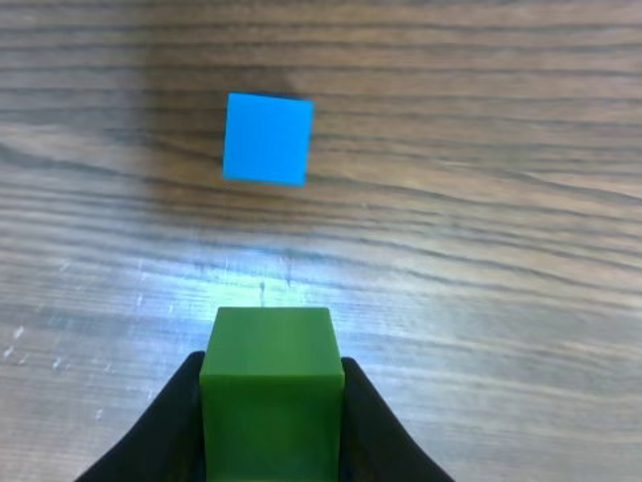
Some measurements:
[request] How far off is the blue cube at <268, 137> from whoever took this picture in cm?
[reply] 13.9cm or so.
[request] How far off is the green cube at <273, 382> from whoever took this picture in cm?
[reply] 7.8cm or so.
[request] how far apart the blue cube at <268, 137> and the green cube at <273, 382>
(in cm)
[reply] Straight line: 8.4cm.
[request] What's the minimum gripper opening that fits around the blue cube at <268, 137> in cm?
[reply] 2.7cm or so.
